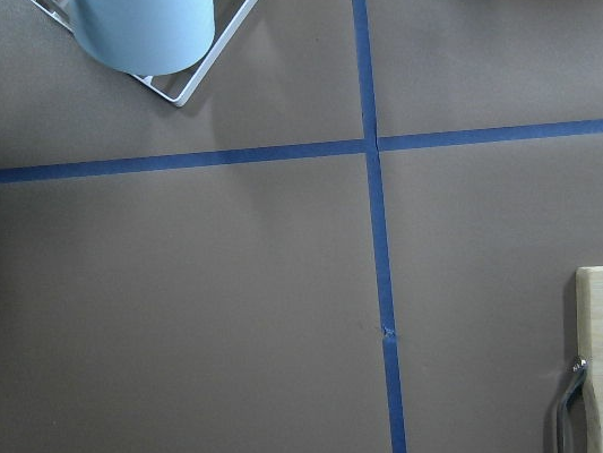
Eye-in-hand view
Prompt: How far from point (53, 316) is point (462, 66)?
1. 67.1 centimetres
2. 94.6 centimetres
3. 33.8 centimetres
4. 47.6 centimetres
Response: 3

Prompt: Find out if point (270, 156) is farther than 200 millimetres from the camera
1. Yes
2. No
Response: 1

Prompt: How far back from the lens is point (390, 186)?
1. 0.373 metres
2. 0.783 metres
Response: 1

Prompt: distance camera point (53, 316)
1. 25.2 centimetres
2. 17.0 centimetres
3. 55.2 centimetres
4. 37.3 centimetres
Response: 4

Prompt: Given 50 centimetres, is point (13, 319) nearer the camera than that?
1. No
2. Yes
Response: 2

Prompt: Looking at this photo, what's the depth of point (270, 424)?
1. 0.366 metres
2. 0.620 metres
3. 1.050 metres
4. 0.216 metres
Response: 1

